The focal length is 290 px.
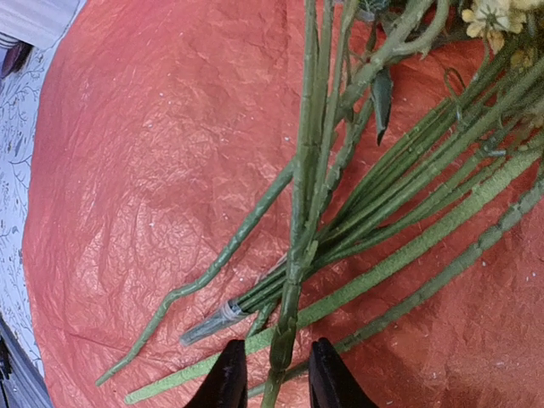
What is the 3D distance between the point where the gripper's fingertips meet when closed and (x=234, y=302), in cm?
2.8

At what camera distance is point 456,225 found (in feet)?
0.277

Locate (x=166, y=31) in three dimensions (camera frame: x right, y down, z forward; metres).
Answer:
(-0.059, -0.094, 0.132)

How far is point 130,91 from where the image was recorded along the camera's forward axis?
0.141 metres

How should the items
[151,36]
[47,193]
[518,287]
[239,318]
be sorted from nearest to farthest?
[518,287], [239,318], [151,36], [47,193]

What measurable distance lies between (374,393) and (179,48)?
0.181m

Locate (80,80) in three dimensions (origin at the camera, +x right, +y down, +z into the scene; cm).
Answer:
(-14.3, -9.0, 16.8)

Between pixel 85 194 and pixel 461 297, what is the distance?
207mm

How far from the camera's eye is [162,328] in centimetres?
13.9

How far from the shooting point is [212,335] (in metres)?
0.126

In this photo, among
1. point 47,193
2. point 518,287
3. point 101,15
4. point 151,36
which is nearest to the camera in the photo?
point 518,287

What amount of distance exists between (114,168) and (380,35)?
0.152 meters

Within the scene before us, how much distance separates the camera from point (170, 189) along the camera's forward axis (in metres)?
0.134

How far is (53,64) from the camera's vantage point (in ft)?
0.686

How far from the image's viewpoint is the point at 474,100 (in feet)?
0.225

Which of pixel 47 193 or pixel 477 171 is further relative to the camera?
pixel 47 193

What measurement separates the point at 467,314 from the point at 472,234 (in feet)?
0.095

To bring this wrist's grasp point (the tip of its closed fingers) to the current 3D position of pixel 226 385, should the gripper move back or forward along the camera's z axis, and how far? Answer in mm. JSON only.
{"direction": "back", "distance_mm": 28}

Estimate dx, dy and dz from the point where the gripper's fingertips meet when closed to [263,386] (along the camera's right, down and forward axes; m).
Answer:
(-0.006, 0.029, 0.018)

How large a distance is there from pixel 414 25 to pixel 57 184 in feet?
0.803

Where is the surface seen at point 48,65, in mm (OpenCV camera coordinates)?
(-268, -162, 244)

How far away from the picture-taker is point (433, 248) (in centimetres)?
9.1

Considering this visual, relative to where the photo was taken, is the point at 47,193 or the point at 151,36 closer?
the point at 151,36

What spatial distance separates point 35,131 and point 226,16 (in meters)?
0.257

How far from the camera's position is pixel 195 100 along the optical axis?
0.426ft

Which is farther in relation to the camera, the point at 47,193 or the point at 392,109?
the point at 47,193

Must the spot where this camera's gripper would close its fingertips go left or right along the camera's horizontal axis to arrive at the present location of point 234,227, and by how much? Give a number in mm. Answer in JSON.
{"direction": "left", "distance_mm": 18}
